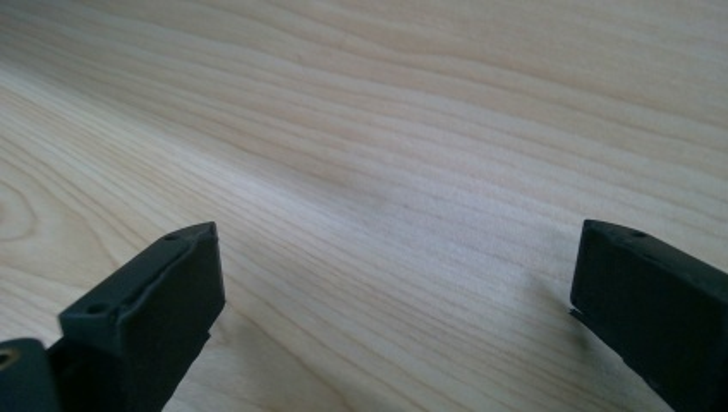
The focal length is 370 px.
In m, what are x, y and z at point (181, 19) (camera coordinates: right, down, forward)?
(-0.082, -0.083, 0.166)

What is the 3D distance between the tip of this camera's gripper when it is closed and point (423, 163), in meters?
0.027

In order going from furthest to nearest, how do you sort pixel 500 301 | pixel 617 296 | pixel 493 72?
pixel 493 72 > pixel 500 301 > pixel 617 296

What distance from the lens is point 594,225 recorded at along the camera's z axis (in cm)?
7.9

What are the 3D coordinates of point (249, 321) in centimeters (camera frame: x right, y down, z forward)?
(-3.2, 3.3, 10.4)

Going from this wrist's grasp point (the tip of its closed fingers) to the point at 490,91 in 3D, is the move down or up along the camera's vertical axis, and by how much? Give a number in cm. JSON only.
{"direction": "up", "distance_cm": 4.9}

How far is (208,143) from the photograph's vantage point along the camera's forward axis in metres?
0.133

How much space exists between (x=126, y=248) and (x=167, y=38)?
0.097 m

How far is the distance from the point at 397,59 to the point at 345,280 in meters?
0.092

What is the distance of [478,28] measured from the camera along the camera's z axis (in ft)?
0.510

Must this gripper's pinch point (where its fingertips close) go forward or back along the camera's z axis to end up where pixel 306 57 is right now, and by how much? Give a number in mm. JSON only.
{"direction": "forward", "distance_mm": 39}

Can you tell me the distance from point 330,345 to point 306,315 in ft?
0.036

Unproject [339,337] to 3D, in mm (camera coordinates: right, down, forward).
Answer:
(-7, 36, 101)

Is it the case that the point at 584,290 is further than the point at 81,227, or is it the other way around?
the point at 81,227

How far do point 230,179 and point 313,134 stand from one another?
0.032m

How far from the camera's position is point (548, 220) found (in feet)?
0.374

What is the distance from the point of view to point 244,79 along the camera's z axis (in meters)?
0.147

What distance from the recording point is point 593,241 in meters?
0.079

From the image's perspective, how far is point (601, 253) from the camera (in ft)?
0.251

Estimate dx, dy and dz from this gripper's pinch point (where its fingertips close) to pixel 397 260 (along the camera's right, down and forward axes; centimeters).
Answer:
(0.1, 1.0, -0.2)

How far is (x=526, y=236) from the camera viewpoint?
112mm

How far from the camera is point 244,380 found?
97 millimetres

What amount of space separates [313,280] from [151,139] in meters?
0.081

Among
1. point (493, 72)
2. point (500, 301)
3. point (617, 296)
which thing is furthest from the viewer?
point (493, 72)

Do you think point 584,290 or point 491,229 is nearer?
point 584,290
